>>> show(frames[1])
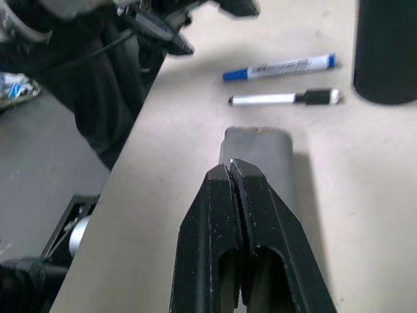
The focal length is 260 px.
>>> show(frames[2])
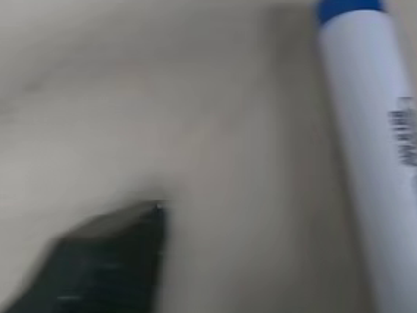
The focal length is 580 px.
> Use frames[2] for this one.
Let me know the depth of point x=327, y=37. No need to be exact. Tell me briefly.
Looks like 10 centimeters.
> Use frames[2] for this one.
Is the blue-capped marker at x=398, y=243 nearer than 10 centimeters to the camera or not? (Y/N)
Y.
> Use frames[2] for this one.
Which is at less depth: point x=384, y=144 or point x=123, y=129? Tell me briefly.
That would be point x=384, y=144.
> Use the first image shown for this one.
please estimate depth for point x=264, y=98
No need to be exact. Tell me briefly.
Approximately 27 centimeters.
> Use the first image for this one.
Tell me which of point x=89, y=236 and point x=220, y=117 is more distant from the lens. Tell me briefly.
Point x=220, y=117 sits farther back.
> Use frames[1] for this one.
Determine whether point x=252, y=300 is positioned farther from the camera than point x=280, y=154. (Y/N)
N.
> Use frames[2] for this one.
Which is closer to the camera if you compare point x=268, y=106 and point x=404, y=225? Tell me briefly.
point x=404, y=225
